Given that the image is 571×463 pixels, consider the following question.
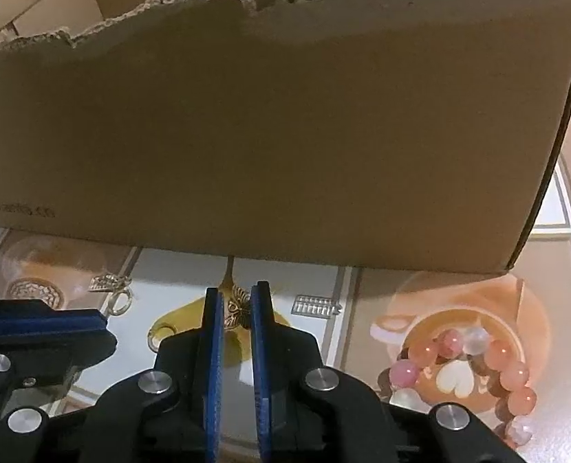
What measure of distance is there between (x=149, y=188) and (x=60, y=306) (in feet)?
0.253

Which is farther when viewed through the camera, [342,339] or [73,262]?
[73,262]

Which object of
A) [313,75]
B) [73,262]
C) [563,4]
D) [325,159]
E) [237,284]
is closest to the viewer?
[563,4]

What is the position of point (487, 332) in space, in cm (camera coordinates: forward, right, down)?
(12.9, 6.9, 3.5)

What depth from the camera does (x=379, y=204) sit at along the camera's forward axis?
130mm

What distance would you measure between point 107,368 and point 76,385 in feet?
0.051

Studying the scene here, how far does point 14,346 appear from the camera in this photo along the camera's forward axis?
0.117 m

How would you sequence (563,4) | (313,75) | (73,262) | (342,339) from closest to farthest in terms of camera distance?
(563,4), (313,75), (342,339), (73,262)

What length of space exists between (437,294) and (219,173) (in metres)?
0.090

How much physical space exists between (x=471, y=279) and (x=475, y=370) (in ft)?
0.120

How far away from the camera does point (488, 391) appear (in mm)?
122

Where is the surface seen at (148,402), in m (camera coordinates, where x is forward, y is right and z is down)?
(0.073, -0.025, 0.033)

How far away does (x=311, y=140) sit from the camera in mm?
115

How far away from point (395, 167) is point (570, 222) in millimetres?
99

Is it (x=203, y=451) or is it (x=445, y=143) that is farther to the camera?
(x=445, y=143)

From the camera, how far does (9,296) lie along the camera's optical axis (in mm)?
179

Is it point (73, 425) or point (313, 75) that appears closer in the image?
point (73, 425)

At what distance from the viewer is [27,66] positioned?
4.21 inches

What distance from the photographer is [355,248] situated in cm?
15.2

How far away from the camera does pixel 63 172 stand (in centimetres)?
15.1

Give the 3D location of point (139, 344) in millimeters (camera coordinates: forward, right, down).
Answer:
(155, -56, 45)

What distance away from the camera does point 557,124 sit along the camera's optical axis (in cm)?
9.2

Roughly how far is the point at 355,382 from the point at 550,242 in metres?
0.119
